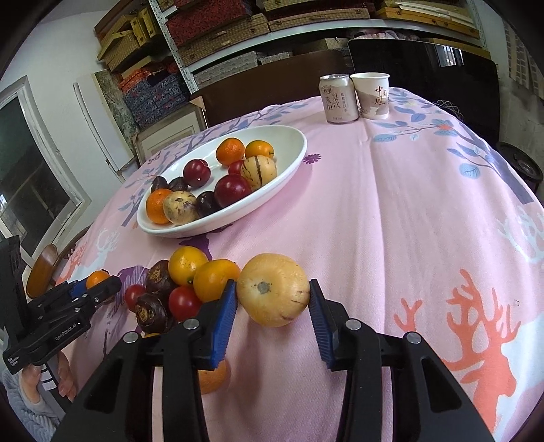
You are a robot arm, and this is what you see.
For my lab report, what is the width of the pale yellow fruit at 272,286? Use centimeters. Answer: It measures about 4.0 cm.
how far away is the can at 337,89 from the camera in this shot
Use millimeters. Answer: Its depth is about 285 mm.
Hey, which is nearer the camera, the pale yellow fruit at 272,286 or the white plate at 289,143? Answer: That would be the pale yellow fruit.
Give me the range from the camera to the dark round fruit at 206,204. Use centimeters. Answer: 21.3 cm.
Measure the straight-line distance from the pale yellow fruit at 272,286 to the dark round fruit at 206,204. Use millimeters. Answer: Best guess: 141 mm.
